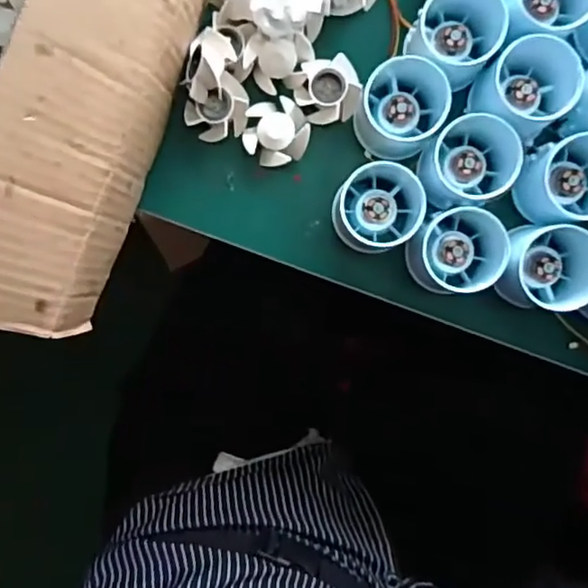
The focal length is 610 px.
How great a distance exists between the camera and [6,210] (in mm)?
323

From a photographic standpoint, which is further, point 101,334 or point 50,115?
point 101,334

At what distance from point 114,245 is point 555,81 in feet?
1.003

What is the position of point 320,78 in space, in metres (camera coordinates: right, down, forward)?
(0.018, -0.144, 0.407)

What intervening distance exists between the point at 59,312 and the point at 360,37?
0.883ft

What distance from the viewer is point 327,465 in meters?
0.581

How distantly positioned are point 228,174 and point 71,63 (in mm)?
127

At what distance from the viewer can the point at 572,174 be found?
1.285ft

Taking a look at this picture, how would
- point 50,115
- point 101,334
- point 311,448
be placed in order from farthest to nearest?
point 101,334 > point 311,448 > point 50,115

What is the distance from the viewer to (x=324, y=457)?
584 millimetres

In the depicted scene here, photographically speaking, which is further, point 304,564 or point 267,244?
point 304,564

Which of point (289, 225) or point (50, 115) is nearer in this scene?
point (50, 115)

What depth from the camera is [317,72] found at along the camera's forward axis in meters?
0.402

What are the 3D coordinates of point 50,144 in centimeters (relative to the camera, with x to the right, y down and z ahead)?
(-13.4, -8.2, 33.0)

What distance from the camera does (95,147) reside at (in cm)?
34.8

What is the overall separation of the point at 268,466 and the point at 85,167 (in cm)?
33.0

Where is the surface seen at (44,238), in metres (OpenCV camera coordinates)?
(-0.143, -0.032, 0.344)

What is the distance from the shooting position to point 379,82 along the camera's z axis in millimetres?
413

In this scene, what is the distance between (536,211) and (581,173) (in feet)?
0.117

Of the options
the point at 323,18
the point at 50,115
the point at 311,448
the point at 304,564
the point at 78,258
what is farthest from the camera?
the point at 311,448

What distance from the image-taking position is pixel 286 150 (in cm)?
40.6

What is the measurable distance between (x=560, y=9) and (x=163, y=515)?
0.484m

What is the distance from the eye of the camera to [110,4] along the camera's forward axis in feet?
1.075
